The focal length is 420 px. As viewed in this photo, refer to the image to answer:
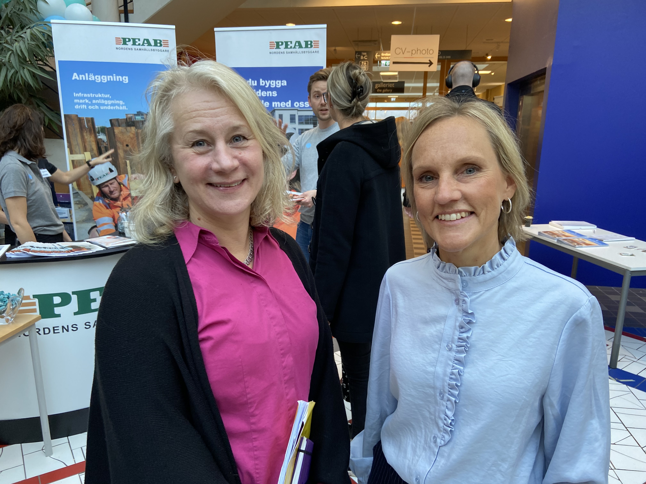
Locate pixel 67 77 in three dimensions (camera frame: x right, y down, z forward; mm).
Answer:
(-2342, -1512, 3824)

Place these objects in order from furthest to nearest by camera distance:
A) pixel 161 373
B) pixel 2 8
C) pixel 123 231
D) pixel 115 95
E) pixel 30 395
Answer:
1. pixel 2 8
2. pixel 115 95
3. pixel 123 231
4. pixel 30 395
5. pixel 161 373

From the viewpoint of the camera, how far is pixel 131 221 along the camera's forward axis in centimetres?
113

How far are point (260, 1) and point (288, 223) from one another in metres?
7.78

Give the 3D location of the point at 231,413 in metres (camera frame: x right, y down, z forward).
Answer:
(-0.21, 0.40, 0.97)

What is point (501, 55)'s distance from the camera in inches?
461

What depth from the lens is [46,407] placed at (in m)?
2.32

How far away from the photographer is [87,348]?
249 cm

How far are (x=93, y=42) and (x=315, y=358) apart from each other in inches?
157

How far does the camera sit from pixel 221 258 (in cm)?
103

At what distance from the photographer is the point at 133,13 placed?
6293mm

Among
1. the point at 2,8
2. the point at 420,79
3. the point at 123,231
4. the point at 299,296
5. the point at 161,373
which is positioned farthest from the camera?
the point at 420,79

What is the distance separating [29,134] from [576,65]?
533cm

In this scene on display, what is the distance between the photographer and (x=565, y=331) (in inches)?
32.9

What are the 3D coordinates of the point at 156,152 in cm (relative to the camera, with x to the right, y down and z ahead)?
(-42, -23, 106)

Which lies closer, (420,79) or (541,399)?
(541,399)

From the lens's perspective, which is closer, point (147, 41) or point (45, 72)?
point (147, 41)

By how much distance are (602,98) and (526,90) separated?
1509 mm

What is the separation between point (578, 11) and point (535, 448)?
5.23 metres

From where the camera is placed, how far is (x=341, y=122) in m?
2.16

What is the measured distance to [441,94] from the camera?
115 cm

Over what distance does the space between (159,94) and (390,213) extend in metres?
1.36

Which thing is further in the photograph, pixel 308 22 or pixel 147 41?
pixel 308 22
